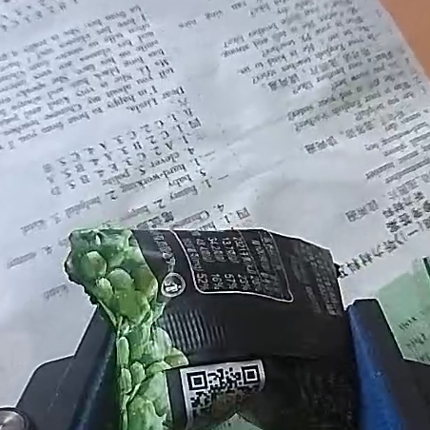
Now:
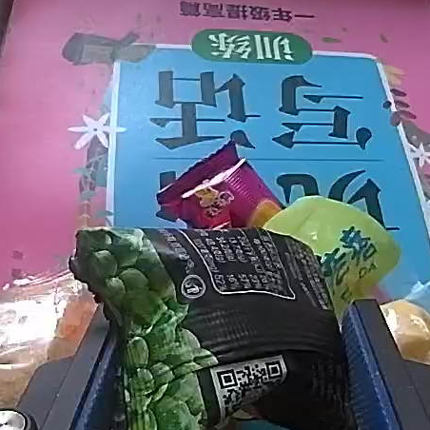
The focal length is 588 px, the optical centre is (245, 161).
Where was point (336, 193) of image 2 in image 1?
out of view
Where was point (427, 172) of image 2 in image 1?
out of view
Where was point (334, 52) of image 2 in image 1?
out of view
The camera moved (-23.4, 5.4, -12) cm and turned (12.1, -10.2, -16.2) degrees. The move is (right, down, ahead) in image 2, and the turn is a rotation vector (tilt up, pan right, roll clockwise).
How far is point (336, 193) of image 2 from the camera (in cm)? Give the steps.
Same point in image 1: out of view, so can't triangulate
Estimated depth ≈ 20.9 cm
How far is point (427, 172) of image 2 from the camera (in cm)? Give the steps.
Same point in image 1: out of view, so can't triangulate
Estimated depth ≈ 22.2 cm
